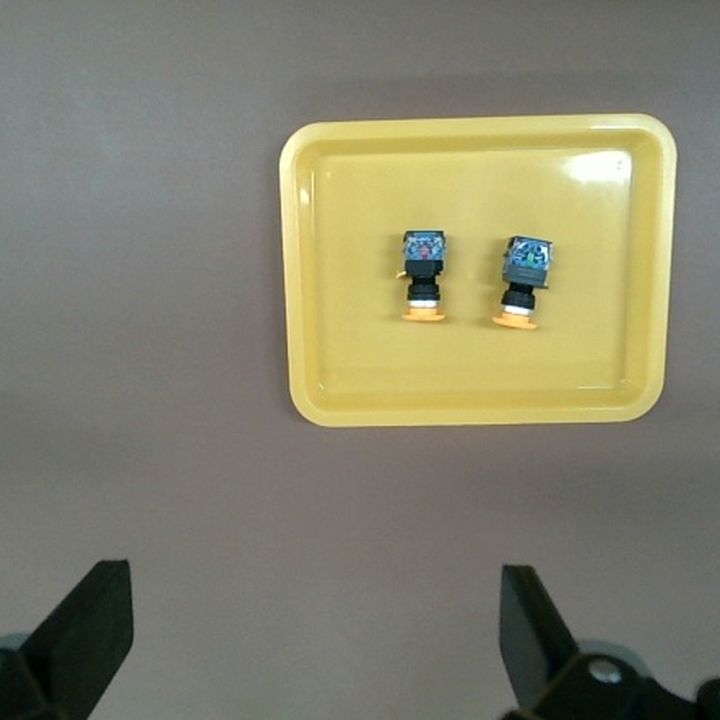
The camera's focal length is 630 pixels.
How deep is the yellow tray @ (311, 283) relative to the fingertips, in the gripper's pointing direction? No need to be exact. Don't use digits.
Forty-one centimetres.

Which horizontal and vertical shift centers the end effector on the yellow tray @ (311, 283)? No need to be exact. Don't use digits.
Three centimetres left; seven centimetres up.

